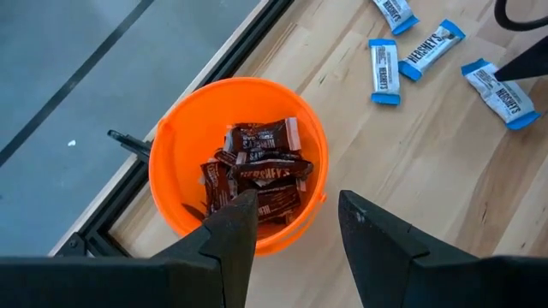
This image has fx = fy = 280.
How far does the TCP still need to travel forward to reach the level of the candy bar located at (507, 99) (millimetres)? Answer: About 214 millimetres
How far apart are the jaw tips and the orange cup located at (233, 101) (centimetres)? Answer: About 17.7 centimetres
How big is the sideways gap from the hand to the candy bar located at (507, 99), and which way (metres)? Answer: Right by 0.248 metres
